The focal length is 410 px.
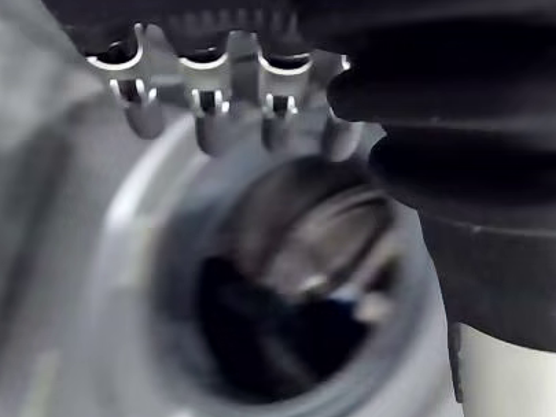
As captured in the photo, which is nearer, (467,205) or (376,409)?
(467,205)

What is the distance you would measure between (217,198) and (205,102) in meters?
0.377

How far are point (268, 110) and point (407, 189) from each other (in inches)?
3.91

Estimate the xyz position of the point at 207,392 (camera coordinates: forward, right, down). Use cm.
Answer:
(42.7, -7.4, 19.4)

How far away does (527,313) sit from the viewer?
7.3 centimetres

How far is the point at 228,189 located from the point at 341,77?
0.461m

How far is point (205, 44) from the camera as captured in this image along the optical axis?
0.132 metres

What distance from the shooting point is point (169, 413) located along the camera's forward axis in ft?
1.451

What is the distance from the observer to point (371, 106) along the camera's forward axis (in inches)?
2.74

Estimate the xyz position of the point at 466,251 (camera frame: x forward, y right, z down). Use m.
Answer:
(0.075, 0.033, 0.008)

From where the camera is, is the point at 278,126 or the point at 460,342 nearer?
the point at 460,342

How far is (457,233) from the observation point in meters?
0.075

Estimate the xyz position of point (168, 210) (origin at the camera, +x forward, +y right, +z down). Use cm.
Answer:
(55.2, -15.0, 0.3)

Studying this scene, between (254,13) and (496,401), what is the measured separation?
9.1 cm

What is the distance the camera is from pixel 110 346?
526mm

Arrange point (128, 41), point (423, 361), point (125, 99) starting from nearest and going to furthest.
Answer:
point (128, 41) → point (125, 99) → point (423, 361)

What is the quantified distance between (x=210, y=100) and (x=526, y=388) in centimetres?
13.3

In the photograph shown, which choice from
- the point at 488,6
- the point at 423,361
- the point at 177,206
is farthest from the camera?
the point at 177,206

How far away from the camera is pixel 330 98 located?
81mm

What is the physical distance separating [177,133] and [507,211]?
1.857 ft

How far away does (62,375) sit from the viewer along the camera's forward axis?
0.561 m

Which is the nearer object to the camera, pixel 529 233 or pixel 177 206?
pixel 529 233

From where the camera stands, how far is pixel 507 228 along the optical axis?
62 mm
